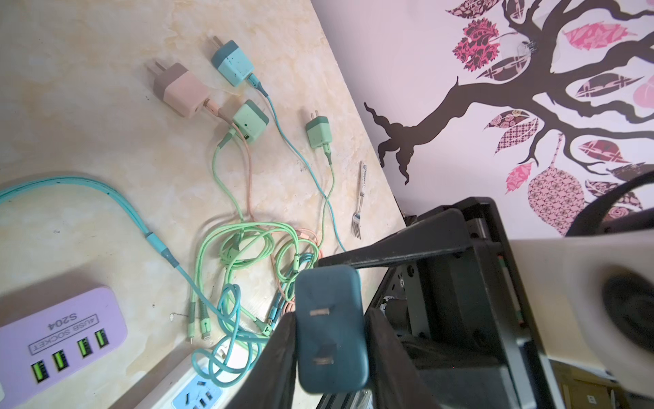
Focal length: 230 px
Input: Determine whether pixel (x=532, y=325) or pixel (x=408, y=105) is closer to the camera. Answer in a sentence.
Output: Pretty sure it's pixel (x=532, y=325).
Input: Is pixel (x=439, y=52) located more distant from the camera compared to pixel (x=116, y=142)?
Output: yes
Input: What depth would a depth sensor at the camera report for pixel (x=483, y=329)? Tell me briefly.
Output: Around 111 mm.
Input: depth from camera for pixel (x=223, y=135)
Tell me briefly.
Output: 321 mm from the camera.
